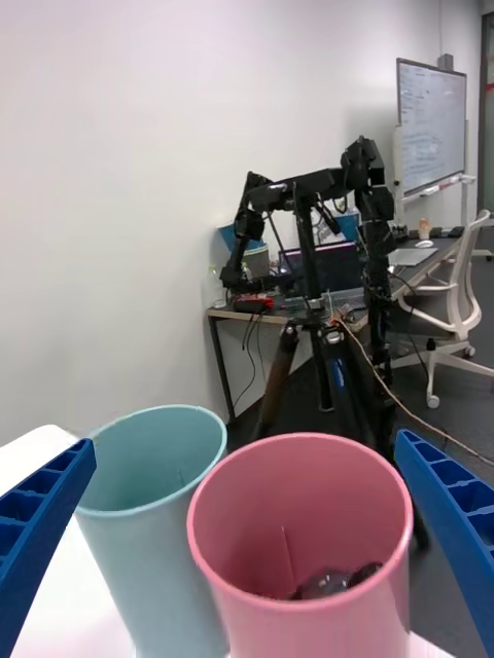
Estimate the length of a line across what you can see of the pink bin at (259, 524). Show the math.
True span ≈ 14.3 cm
Edge pixels: (190, 545), (408, 545)
Span in pixels = 408 − 190 = 218 px
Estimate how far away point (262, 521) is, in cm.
39.0
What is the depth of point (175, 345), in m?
1.864
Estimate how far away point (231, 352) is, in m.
2.134
